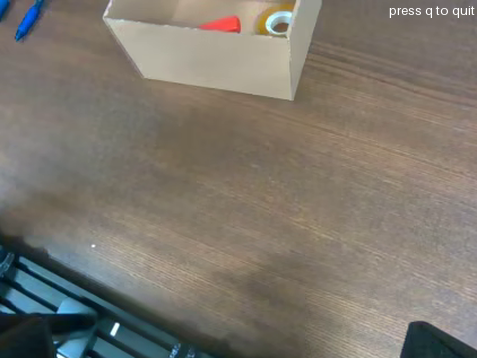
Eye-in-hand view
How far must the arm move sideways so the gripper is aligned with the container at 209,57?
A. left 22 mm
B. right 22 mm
A
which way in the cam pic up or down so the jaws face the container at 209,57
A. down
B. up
B
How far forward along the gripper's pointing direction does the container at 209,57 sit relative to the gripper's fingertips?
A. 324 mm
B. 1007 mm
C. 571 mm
A
